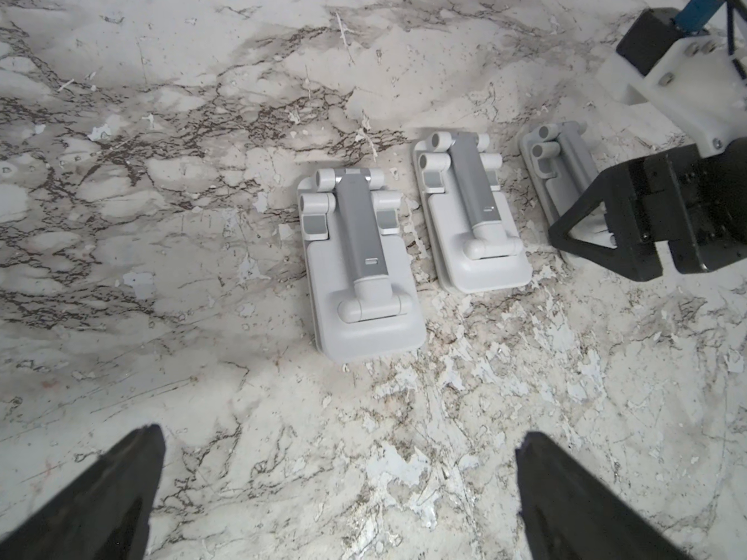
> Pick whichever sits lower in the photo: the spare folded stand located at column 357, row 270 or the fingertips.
the fingertips
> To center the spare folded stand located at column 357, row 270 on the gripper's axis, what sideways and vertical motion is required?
right: 1.4 cm, down: 2.8 cm
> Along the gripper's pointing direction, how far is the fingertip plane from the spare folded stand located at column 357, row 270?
about 12.2 cm
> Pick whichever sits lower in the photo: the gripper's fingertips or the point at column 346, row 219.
the gripper's fingertips
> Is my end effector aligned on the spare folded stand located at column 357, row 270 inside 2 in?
yes
